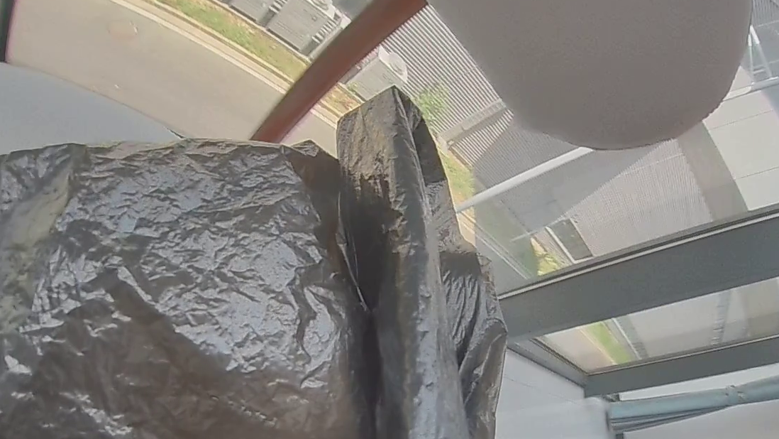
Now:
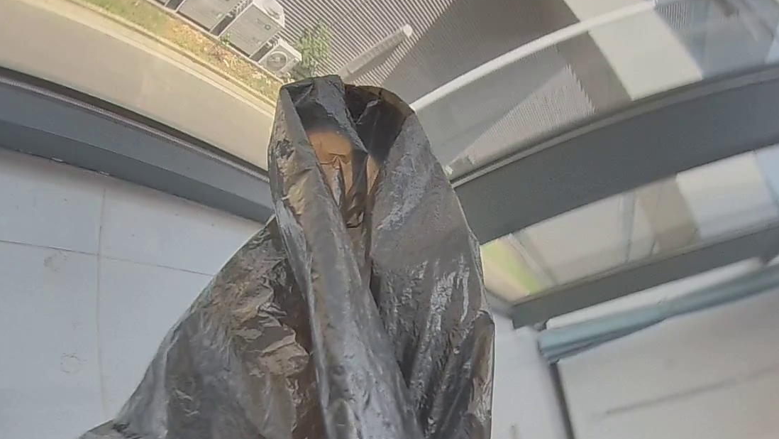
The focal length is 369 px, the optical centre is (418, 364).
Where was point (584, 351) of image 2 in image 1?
[651, 427]
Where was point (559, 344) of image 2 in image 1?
[627, 417]
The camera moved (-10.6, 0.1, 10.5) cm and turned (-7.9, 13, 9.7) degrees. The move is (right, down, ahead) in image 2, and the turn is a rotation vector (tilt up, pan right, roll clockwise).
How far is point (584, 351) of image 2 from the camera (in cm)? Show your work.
Same point in image 1: (651, 427)
Lens distortion: too large to triangulate
Depth ≈ 273.8 cm
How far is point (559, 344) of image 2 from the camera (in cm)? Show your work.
Same point in image 1: (627, 417)
Lens distortion: too large to triangulate
Depth ≈ 268.8 cm
